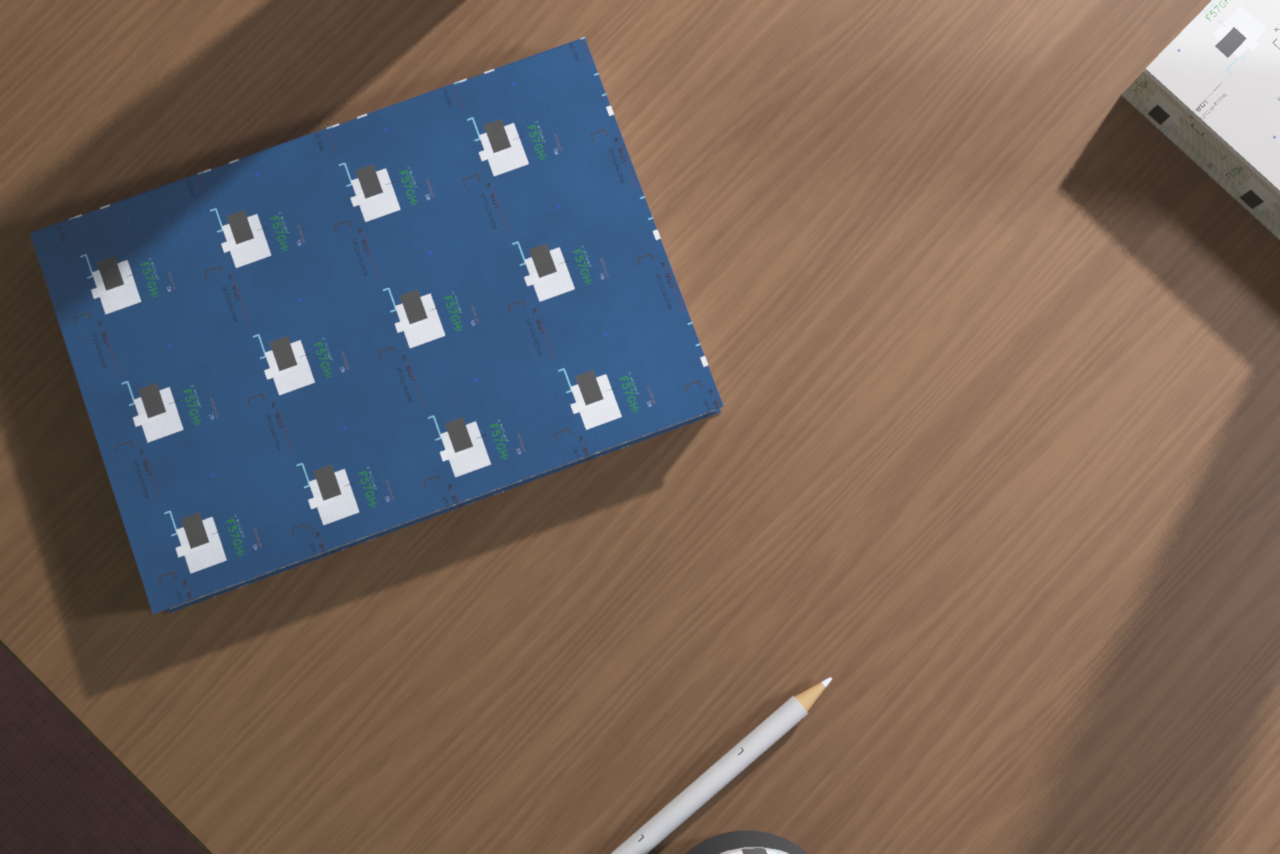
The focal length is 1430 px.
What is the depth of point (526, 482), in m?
0.592
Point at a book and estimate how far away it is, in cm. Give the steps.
Pixel: (373, 325)
Edges: (92, 425), (653, 221)
Size in the image = sqrt((653 - 92)^2 + (425 - 221)^2) = 597 px
Actual size ≈ 24.1 cm
Distance = focal length * actual size / size in the image = 1430 * 24.1 / 597 = 57.7 cm
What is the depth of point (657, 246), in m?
0.585
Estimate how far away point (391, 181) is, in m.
0.589
